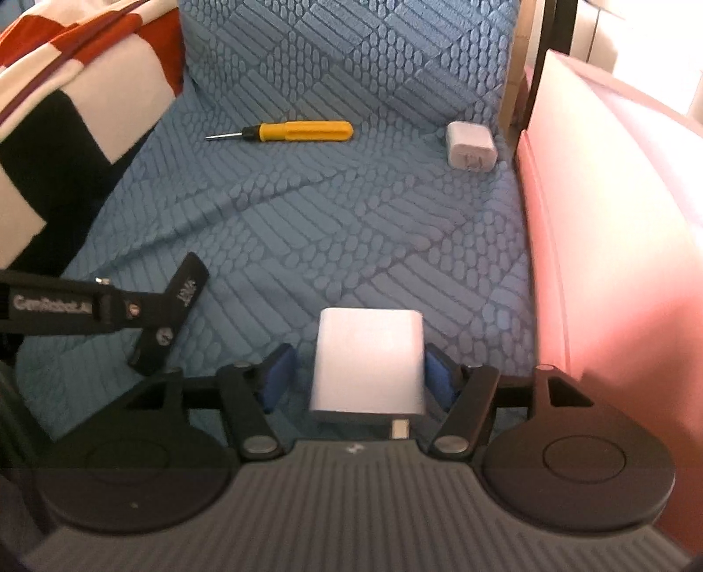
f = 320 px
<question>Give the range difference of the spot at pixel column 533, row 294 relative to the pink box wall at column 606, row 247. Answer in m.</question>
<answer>0.082</answer>
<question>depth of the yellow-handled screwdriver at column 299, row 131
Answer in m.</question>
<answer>0.313</answer>
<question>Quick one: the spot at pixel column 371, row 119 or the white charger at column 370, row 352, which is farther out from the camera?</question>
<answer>spot at pixel column 371, row 119</answer>
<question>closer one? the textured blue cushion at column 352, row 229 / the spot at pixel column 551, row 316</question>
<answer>spot at pixel column 551, row 316</answer>
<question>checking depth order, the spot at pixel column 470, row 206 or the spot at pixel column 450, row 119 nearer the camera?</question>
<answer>spot at pixel column 470, row 206</answer>
